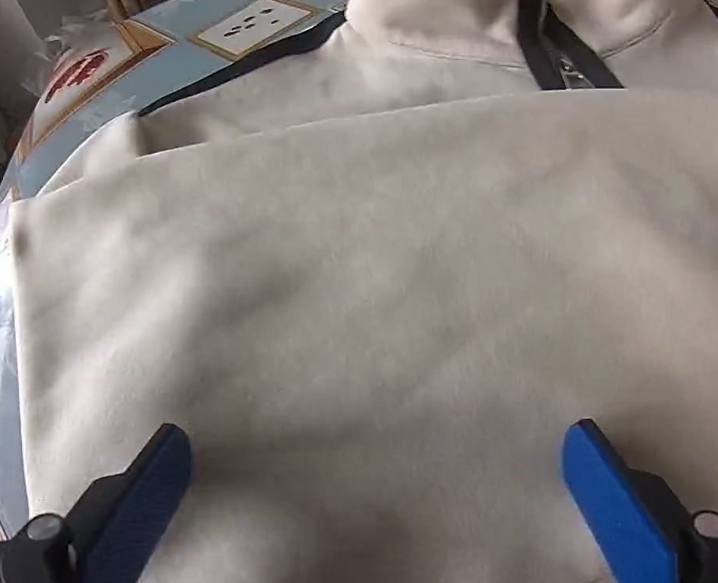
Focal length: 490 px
**Identify whichever of point (x=682, y=110) and point (x=398, y=491) lies farther from the camera.**
point (x=682, y=110)

**From this vantage point, how far off is the cream jacket at pixel (x=454, y=285) in inches? Round it. Number only.**
5

**tabletop visible?**
yes

**Can you tell me which is farther away, point (x=672, y=94) or point (x=447, y=341)?**
point (x=672, y=94)

